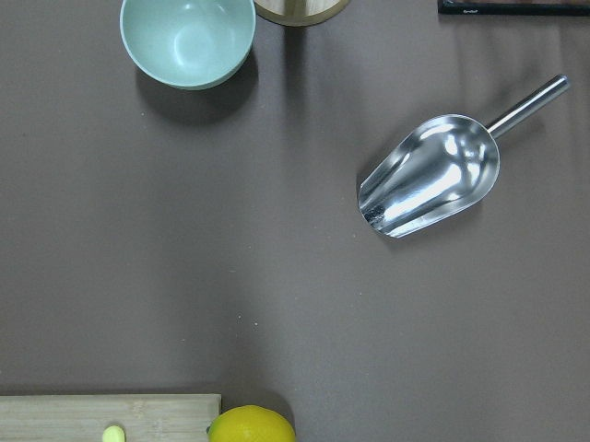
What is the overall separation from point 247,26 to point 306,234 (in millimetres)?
225

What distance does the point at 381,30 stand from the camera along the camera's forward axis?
481mm

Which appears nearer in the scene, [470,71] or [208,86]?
[208,86]

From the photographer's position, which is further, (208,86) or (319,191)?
(319,191)

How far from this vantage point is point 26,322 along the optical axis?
45.9 cm

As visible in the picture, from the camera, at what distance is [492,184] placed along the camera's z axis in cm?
42.8

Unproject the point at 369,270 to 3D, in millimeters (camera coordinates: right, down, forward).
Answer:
(80, 55, 465)

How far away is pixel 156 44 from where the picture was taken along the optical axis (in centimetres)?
45.5

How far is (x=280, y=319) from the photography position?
46.2 cm

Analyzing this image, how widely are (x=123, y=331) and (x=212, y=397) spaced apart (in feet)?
0.39

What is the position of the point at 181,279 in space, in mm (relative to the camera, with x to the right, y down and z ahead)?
(-125, 65, 463)

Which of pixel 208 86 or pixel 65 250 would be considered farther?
pixel 65 250

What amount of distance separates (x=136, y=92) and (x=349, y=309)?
33.6cm

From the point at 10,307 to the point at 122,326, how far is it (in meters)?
0.12

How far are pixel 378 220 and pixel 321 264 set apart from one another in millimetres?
78

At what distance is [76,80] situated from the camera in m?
0.47

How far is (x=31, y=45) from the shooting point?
476 millimetres

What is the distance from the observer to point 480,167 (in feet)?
1.44

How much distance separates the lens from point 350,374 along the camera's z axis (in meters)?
0.46

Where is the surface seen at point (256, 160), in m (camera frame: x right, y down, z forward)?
(-0.044, -0.065, 0.471)

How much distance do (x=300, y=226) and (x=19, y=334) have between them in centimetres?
32.5
